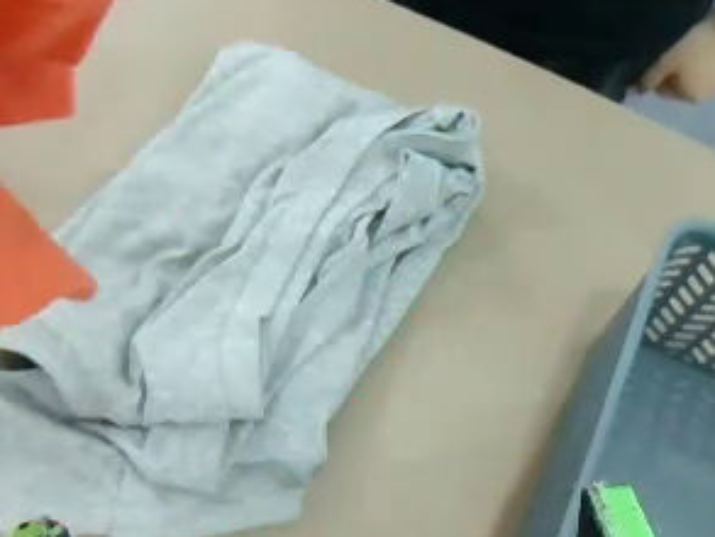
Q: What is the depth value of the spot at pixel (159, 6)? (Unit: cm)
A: roughly 55.8 cm
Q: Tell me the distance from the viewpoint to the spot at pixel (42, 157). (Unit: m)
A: roughly 0.508 m
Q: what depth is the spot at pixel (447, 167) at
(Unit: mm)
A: roughly 484 mm
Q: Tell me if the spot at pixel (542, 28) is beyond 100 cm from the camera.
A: no
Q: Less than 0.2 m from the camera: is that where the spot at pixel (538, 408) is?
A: no
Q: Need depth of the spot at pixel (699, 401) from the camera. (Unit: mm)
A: roughly 480 mm
